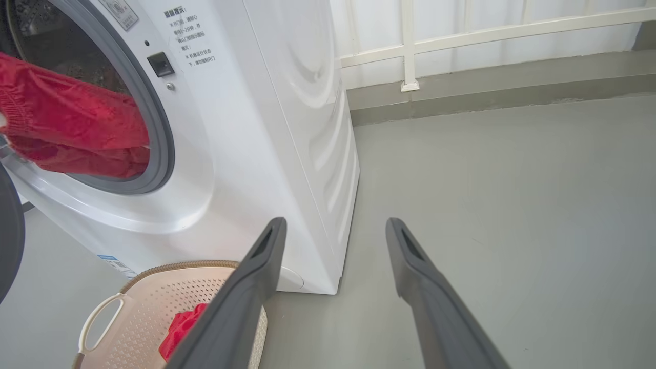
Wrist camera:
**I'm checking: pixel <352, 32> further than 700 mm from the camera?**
Yes

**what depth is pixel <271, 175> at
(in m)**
0.313 m

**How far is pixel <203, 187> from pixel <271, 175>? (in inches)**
5.1 in

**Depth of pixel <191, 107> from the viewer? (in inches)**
11.3 in

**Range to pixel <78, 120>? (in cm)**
30.8 cm

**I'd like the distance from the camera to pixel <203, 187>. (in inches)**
14.7 in

